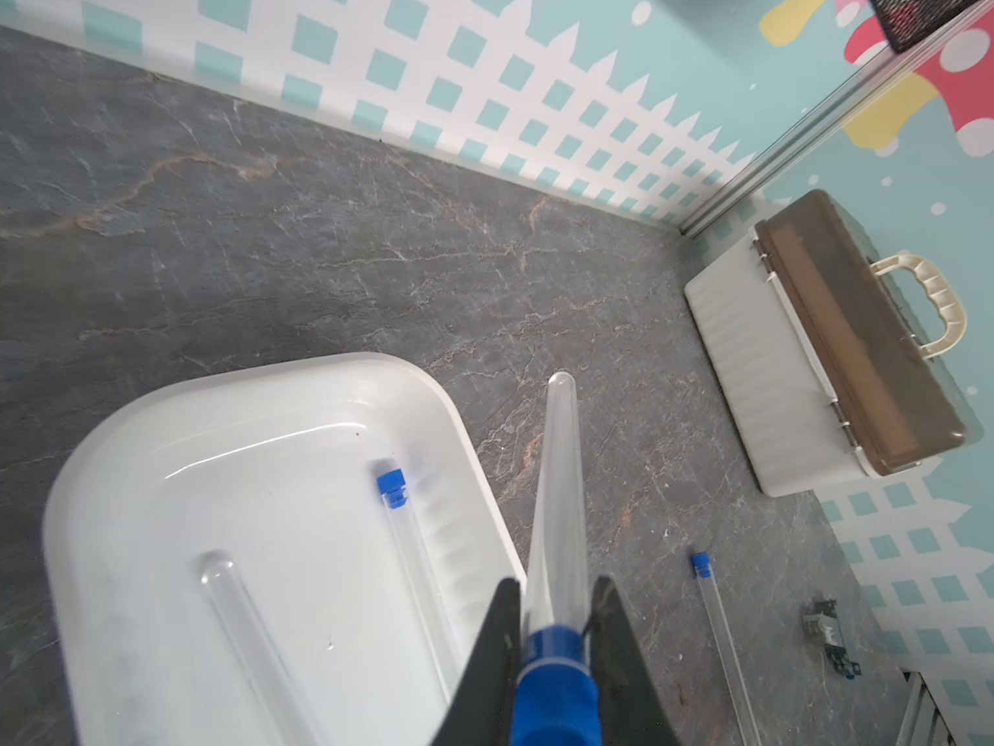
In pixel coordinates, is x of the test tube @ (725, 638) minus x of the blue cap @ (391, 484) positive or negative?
positive
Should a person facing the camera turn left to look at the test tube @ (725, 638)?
yes
